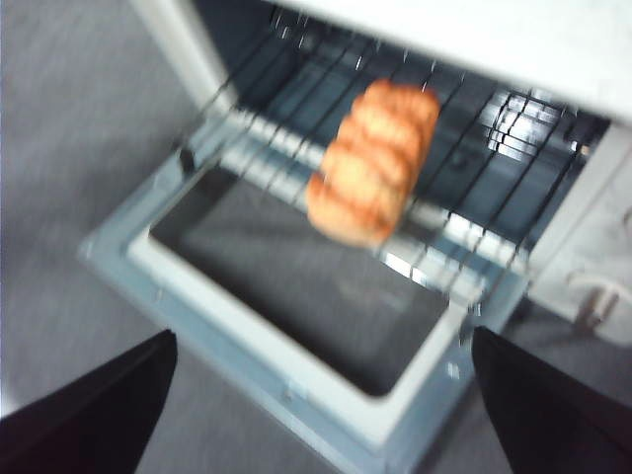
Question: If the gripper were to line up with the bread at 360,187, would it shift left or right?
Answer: right

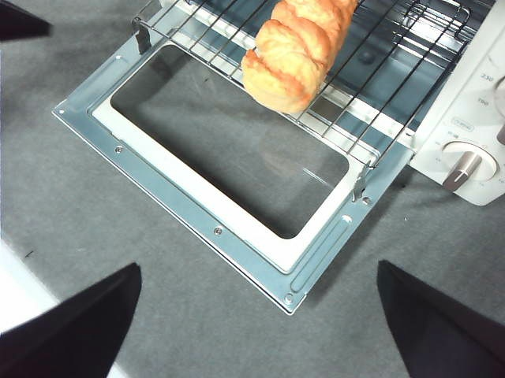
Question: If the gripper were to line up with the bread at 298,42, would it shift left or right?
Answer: right

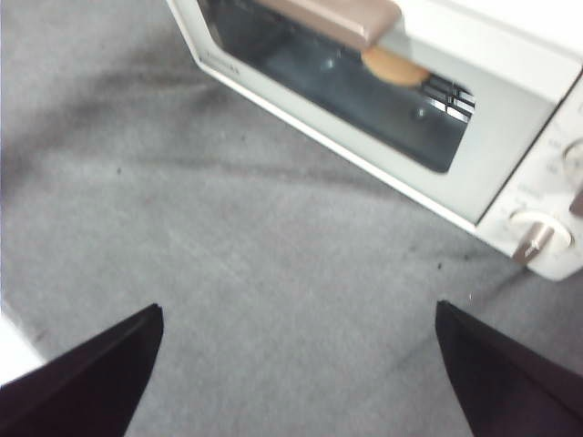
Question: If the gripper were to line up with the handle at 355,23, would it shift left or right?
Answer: right

